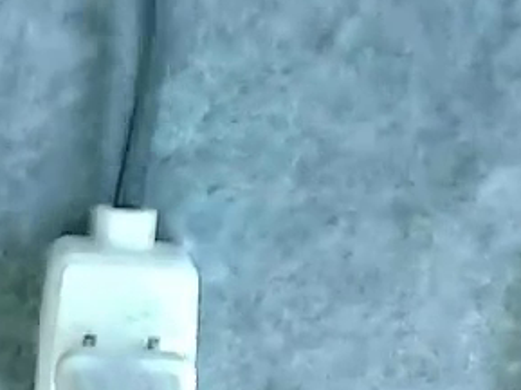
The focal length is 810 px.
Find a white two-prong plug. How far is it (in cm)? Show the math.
Pixel: (121, 289)
Edges: (36, 372), (196, 384)
Span in pixels = sqrt((196 - 36)^2 + (384 - 372)^2) = 160 px
True span ≈ 2.8 cm
Distance from the camera = focal length * true span / span in pixels = 810 * 2.8 / 160 = 14.2 cm
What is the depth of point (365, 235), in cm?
17.3
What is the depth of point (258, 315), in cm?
17.4
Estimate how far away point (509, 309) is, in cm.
18.4
